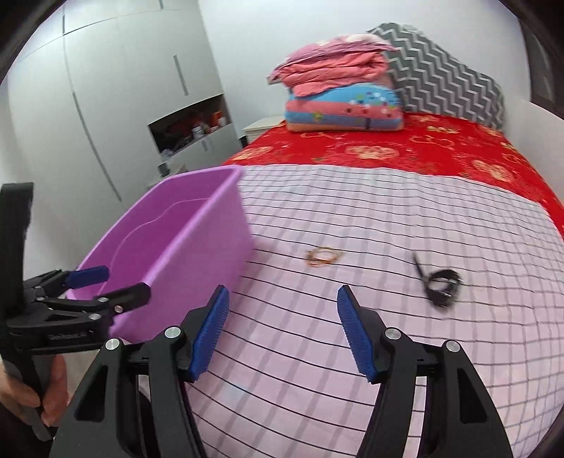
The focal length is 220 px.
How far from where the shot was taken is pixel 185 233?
0.814 ft

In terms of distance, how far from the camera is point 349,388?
237 mm

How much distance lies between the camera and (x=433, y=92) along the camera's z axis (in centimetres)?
101.0

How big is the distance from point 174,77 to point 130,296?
2.153 metres

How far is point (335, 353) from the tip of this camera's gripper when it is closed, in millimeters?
216

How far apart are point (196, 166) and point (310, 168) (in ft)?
5.219

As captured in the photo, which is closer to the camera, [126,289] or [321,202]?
[126,289]

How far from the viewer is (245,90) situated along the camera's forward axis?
6.099 ft

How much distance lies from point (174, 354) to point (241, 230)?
348 mm

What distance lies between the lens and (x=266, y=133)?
4.268 ft

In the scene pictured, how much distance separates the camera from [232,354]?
1.018ft

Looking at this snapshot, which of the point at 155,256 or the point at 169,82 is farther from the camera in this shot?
the point at 169,82

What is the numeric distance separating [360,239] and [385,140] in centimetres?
72.2

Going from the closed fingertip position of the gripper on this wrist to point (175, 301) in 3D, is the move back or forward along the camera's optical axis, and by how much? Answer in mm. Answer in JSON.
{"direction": "forward", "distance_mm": 121}

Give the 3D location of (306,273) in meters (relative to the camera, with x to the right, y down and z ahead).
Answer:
(0.043, 0.062, 0.407)

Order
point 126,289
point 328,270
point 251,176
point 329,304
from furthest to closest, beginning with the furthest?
point 251,176 → point 328,270 → point 329,304 → point 126,289

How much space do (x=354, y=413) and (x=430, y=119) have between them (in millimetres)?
1654

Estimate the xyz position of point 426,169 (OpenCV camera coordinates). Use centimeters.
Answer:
(50.5, -24.9, 61.5)

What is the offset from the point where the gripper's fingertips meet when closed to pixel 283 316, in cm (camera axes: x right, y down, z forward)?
(-0.1, 9.2, 22.0)

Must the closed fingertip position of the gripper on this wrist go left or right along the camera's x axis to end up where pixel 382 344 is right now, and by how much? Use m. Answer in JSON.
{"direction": "right", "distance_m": 0.039}

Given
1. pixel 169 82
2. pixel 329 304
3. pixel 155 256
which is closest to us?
pixel 329 304

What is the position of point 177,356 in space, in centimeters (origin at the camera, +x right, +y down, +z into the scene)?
(-4.2, 4.6, 6.9)

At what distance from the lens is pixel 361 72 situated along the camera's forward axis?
778 mm

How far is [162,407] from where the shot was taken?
0.142ft

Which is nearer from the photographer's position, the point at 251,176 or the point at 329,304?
the point at 329,304

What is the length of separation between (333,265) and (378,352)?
340mm

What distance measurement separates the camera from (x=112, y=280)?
0.334 meters
